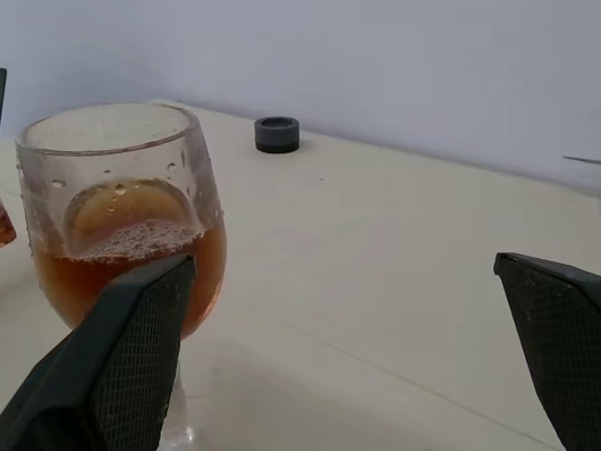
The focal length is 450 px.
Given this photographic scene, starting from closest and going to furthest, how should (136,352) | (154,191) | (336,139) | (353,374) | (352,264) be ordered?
1. (136,352)
2. (154,191)
3. (353,374)
4. (352,264)
5. (336,139)

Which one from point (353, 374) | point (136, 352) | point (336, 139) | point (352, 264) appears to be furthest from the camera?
point (336, 139)

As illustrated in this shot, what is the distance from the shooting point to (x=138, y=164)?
0.141 metres

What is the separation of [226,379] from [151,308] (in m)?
0.217

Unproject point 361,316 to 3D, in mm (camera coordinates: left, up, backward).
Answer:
(-45, -67, -332)

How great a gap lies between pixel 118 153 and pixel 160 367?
0.260 feet

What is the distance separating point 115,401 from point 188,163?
0.105 m

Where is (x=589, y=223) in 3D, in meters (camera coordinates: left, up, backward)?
(-0.304, 0.002, -0.468)

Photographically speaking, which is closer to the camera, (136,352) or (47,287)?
(136,352)

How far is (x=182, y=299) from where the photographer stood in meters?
0.094

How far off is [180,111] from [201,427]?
0.173m

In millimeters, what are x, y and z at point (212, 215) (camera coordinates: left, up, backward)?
(33, 4, -172)

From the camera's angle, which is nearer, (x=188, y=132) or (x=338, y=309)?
(x=188, y=132)

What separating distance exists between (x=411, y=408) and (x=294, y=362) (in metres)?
0.077

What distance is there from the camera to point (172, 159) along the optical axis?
14.9 cm

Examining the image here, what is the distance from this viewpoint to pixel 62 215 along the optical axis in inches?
5.62

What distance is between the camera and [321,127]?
2.308ft

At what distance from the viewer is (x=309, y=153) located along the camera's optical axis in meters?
0.621

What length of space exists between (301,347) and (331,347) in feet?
0.068

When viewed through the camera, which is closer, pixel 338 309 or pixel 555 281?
pixel 555 281

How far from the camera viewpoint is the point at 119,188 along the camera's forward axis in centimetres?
14.1

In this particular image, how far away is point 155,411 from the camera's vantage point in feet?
0.253

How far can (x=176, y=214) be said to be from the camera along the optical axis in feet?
0.508
